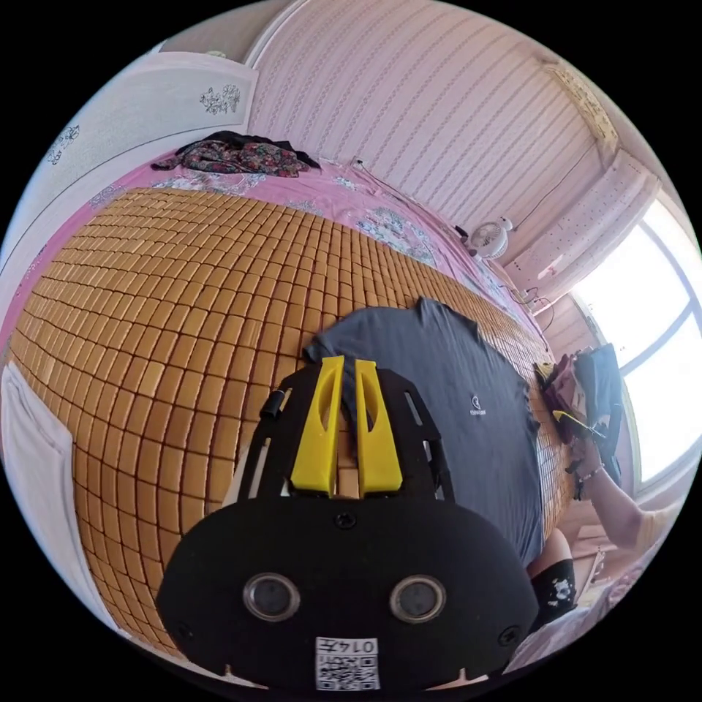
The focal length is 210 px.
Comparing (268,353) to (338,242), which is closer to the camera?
(268,353)

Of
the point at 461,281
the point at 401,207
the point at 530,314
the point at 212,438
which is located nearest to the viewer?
the point at 212,438

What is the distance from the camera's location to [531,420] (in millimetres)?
368

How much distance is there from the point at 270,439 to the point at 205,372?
0.143m

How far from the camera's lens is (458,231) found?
42.08 inches

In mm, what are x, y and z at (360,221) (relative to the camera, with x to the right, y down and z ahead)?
(18, -361, 478)

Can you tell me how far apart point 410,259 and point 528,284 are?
1.644m

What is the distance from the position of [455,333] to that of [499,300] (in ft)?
1.850

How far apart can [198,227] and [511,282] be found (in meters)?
1.667

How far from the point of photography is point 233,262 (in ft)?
0.771

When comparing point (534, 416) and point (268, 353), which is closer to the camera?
point (268, 353)

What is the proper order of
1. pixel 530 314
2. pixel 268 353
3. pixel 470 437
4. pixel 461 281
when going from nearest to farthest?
pixel 268 353 < pixel 470 437 < pixel 461 281 < pixel 530 314

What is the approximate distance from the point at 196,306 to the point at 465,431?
1.275ft

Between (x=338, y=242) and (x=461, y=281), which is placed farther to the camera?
(x=461, y=281)

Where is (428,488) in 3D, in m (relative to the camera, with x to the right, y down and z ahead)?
(0.024, 0.043, 0.057)

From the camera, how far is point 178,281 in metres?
0.187

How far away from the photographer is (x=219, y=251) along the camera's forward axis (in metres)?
0.234

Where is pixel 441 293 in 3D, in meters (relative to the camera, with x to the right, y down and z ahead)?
(0.209, -0.154, 0.454)

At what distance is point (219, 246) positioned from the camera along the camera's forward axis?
237mm

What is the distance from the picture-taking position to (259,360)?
0.192 meters

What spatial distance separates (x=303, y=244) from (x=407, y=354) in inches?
9.83

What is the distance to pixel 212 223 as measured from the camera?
0.848ft

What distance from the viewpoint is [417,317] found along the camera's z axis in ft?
1.121
